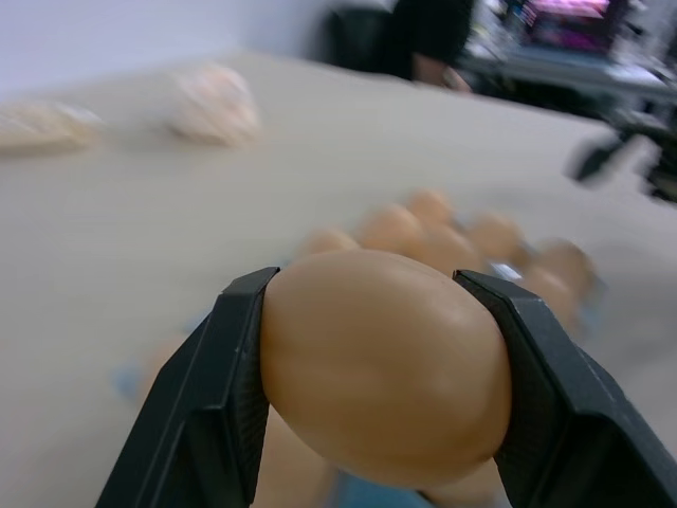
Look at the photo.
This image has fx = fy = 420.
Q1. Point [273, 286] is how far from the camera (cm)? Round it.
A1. About 8 centimeters.

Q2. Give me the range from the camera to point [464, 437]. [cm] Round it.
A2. The depth is 7 centimeters.

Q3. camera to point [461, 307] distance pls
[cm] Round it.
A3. 7 centimeters from the camera.

